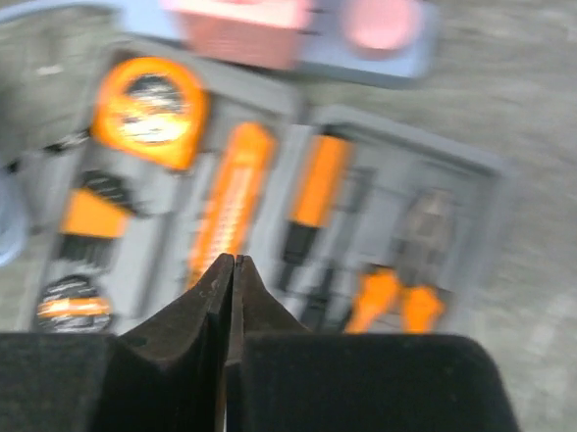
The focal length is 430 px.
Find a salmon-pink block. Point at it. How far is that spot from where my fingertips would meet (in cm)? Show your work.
Where the fingertips would meet: pixel (233, 263), depth ≈ 14.9 cm
Salmon-pink block: pixel (243, 21), depth ≈ 18.2 cm
Forward = object depth − fingertip depth = 18.2 − 14.9 = 3.3 cm
Right of the fingertips ≈ 0.3 cm
Down from the fingertips ≈ -10.0 cm
Total distance = √(forward² + right² + down²) = √(3.3² + 0.3² + (-10.0)²) = 10.5 cm
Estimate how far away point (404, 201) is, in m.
0.266
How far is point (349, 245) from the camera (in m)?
0.270
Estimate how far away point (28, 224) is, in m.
0.277
